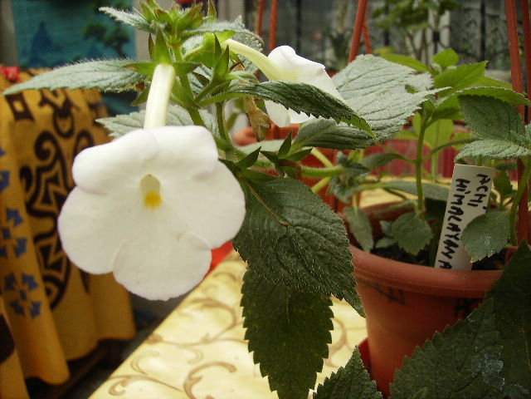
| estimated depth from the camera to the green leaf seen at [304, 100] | 25 centimeters. |
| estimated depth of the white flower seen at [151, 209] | 22 centimeters. |
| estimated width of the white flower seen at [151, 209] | 5 centimeters. |
